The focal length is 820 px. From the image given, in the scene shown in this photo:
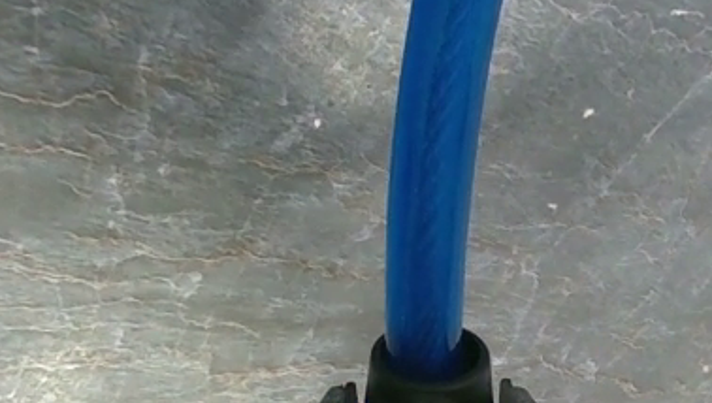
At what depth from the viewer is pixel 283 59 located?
14.2cm

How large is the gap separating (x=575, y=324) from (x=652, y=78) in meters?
0.083

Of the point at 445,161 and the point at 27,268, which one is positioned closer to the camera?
the point at 445,161

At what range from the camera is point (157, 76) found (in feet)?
0.444

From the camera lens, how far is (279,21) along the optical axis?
0.451 ft

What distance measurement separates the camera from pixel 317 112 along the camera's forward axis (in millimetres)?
151

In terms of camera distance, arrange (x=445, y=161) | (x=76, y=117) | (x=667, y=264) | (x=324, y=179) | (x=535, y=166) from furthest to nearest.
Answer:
1. (x=667, y=264)
2. (x=535, y=166)
3. (x=324, y=179)
4. (x=76, y=117)
5. (x=445, y=161)

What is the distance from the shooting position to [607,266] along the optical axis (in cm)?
22.0

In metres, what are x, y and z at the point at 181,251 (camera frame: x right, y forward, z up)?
(-0.032, 0.159, -0.010)

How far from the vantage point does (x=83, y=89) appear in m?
0.132

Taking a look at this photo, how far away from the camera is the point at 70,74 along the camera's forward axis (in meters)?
0.130

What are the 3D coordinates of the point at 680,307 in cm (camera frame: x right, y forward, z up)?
(10.5, 25.3, -3.4)

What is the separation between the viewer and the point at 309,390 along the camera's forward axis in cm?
20.2

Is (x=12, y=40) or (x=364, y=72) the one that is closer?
(x=12, y=40)

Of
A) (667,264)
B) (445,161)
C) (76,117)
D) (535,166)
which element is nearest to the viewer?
(445,161)

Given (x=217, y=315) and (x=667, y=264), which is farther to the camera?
(x=667, y=264)

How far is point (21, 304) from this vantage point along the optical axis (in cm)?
15.3

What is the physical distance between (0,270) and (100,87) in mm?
39

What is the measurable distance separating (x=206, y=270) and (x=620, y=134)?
3.85 inches

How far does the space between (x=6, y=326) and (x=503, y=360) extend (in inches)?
5.21

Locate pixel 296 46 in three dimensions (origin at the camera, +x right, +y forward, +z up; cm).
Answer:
(-0.9, 14.1, 2.5)

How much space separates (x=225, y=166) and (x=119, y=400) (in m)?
0.062

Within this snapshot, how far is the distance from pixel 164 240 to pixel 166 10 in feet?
0.147
